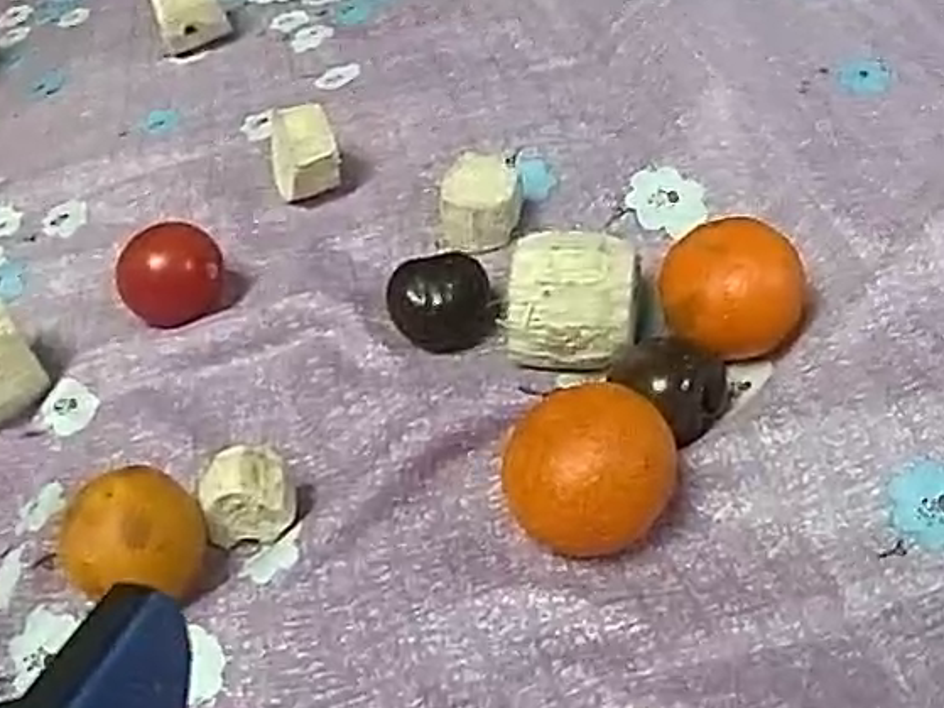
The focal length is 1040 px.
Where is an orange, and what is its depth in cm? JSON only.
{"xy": [585, 455], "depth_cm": 19.4}
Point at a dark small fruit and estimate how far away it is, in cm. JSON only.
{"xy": [679, 379], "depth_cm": 22.1}
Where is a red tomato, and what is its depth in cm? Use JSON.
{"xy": [173, 272], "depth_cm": 25.4}
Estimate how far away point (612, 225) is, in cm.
28.7
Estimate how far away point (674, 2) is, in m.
0.36
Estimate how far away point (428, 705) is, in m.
0.18
